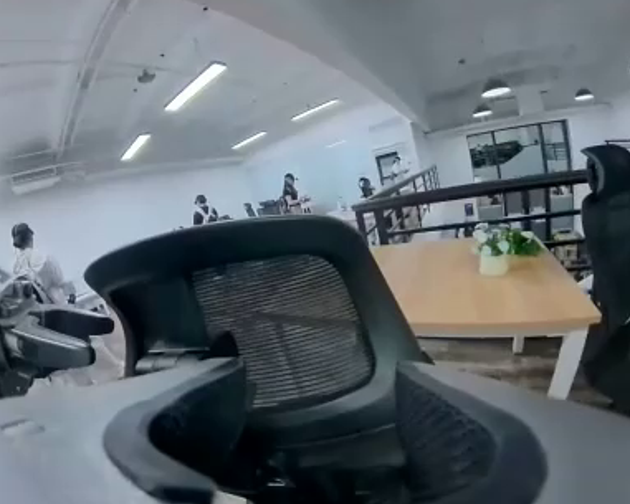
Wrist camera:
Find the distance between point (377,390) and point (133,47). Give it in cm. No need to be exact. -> The distance is about 410 centimeters.
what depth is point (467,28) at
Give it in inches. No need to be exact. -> Roughly 110 inches from the viewpoint.
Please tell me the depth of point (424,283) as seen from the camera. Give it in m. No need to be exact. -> About 0.93 meters.
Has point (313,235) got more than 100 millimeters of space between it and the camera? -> yes
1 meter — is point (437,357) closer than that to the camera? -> no
